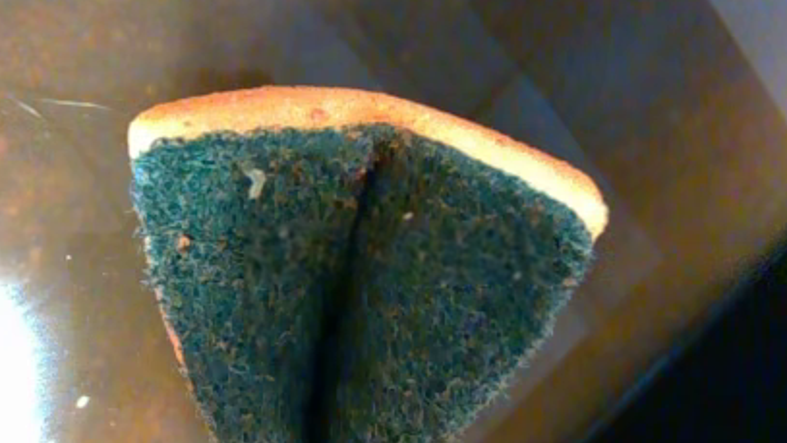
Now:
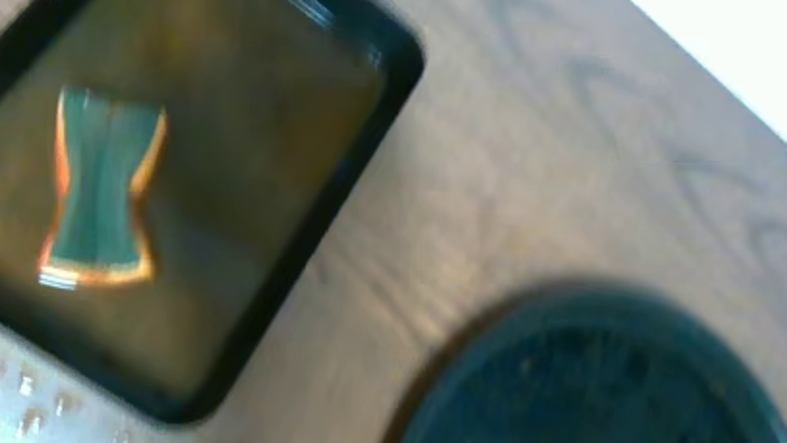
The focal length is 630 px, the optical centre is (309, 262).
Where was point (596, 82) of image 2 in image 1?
out of view
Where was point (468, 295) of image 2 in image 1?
out of view
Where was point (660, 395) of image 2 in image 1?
out of view
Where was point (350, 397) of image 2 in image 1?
out of view
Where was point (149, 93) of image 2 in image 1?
out of view
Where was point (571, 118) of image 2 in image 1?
out of view
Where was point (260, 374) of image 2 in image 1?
out of view
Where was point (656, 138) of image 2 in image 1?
out of view
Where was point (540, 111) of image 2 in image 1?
out of view
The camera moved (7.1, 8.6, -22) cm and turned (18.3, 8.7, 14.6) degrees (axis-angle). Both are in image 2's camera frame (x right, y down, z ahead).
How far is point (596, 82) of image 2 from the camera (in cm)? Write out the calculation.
Same point in image 1: out of view, so can't triangulate
Estimated depth: about 47.3 cm
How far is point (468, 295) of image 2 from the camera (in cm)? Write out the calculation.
Same point in image 1: out of view, so can't triangulate
Estimated depth: about 40.7 cm
